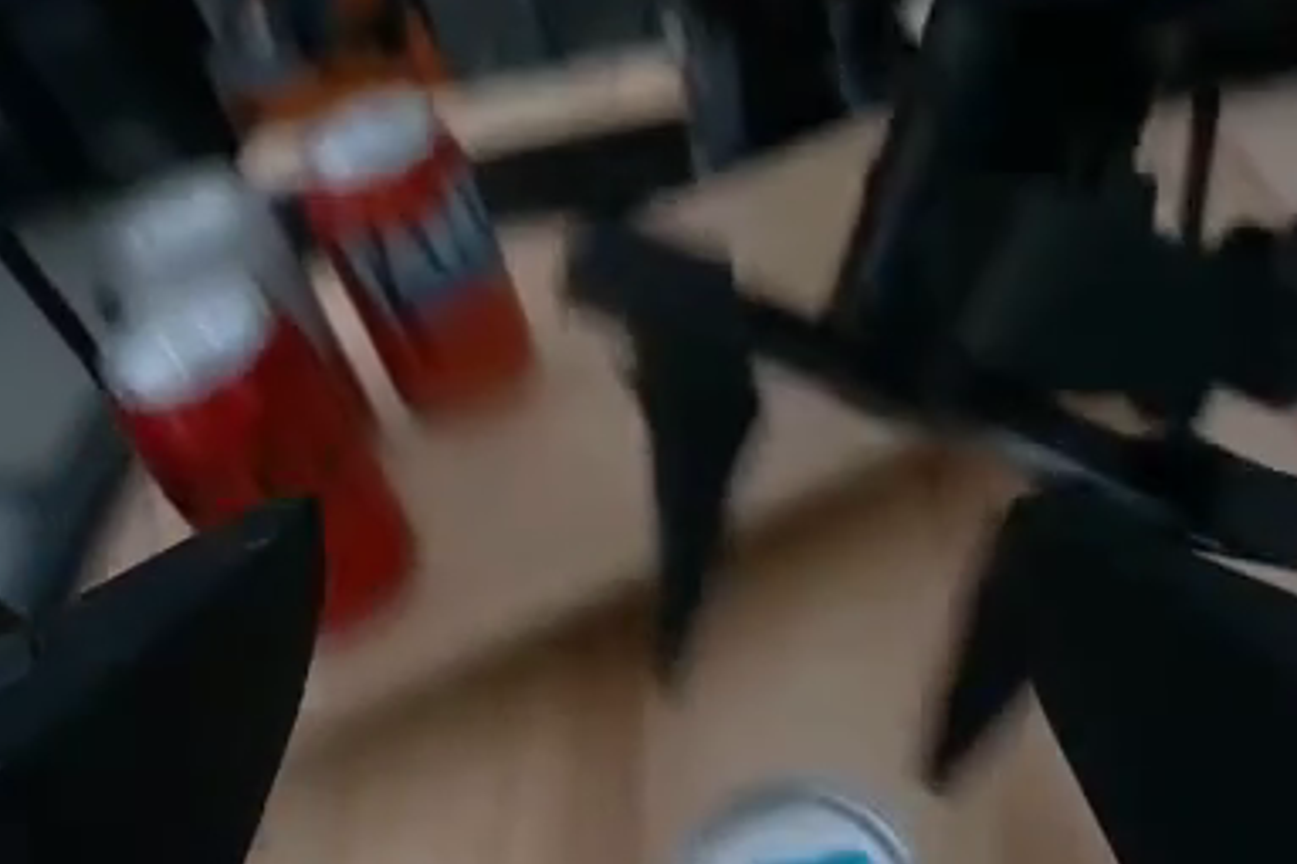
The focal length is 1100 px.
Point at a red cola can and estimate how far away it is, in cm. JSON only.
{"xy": [242, 421], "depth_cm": 32.7}
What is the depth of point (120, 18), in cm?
266.4
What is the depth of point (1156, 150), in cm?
56.4
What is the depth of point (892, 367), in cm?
24.7
